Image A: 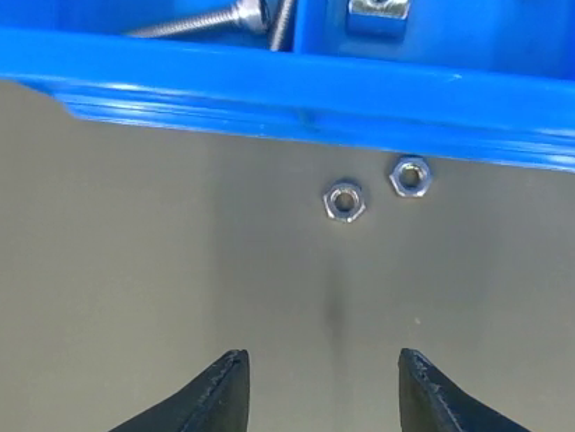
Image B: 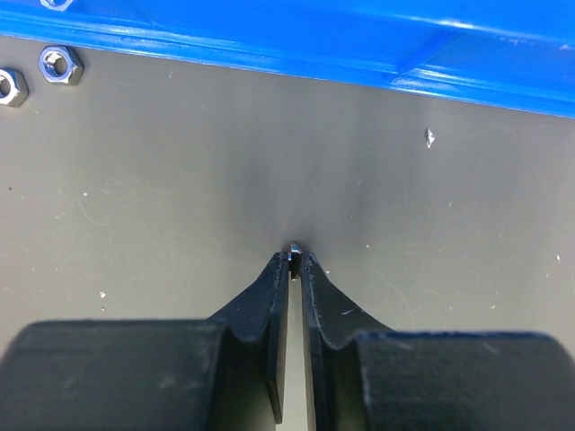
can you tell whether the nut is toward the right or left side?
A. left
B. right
A

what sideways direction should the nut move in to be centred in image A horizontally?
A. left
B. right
A

